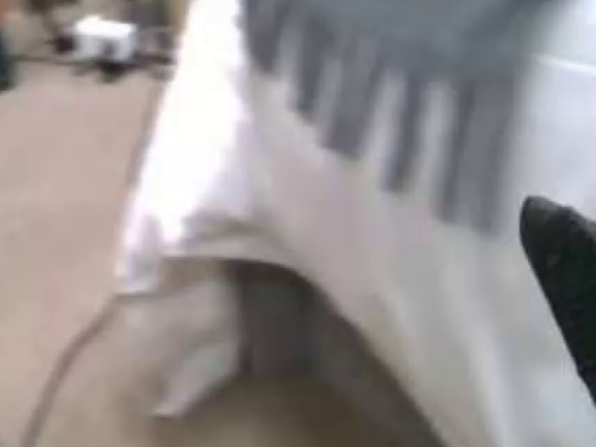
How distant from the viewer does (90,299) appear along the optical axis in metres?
1.144

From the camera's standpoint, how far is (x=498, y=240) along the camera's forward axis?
478mm

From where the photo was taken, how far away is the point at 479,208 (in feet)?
1.604

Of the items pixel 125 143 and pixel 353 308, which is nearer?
pixel 353 308

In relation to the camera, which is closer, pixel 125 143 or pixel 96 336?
pixel 96 336

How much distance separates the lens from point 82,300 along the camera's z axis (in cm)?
113.8

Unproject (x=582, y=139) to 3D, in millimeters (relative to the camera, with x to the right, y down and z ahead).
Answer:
(157, -36, 419)

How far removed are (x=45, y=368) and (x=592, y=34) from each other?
0.857 m

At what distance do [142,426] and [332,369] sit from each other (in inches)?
10.69

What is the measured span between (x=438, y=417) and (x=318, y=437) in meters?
0.386

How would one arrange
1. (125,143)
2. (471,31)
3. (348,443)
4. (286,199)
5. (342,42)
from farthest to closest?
(125,143) > (348,443) > (286,199) > (342,42) > (471,31)

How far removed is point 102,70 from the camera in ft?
6.257

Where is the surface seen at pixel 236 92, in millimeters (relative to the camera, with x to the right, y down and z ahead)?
(-73, -114, 785)

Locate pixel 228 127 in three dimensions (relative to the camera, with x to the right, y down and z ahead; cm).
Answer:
(-8.3, -8.5, 78.8)

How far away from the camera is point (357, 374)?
922 mm

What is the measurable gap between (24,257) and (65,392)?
0.341 meters

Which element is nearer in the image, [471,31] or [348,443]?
[471,31]

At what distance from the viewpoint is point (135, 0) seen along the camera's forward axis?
235.2cm

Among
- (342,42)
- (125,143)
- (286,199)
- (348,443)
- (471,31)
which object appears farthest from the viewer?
(125,143)

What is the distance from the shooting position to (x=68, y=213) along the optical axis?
1.352 meters

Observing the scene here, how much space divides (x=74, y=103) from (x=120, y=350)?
872 millimetres

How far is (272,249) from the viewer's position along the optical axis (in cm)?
82.2

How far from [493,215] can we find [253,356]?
1.821 ft
